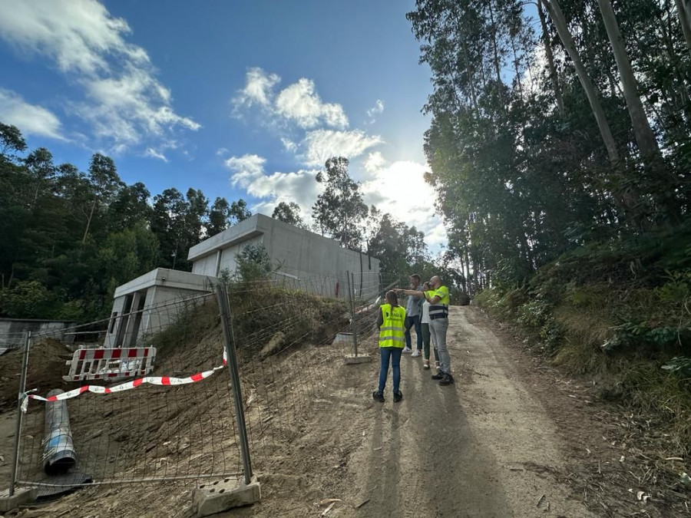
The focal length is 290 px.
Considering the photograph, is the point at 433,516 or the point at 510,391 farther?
the point at 510,391

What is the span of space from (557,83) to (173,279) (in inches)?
746

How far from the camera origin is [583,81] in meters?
8.14

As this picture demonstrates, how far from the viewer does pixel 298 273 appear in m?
21.0

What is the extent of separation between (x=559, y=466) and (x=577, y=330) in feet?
11.7

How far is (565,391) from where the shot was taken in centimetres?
437

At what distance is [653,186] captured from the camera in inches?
219

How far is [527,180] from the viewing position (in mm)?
9531

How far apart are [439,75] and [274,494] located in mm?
21947

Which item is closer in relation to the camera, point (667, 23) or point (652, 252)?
point (652, 252)

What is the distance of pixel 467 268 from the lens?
3266 centimetres

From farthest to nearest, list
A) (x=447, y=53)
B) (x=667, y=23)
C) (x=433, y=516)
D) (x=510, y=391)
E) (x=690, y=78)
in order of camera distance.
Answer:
(x=447, y=53), (x=667, y=23), (x=690, y=78), (x=510, y=391), (x=433, y=516)

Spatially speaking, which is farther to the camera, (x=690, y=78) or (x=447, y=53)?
(x=447, y=53)

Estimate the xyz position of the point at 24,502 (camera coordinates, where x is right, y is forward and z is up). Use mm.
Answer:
(-3802, 3496, -2887)

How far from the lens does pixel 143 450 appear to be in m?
4.75

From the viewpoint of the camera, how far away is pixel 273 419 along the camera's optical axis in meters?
4.35

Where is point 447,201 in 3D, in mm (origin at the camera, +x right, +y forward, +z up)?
(4347, 12500, 2442)

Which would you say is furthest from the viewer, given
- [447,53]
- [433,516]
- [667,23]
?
[447,53]

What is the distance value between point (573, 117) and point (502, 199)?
10.6 ft

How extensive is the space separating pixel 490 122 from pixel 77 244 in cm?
4158

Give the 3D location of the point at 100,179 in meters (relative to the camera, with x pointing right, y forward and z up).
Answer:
(-35.71, 42.91, 11.62)

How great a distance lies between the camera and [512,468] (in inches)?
106

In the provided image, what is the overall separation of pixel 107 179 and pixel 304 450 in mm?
54921
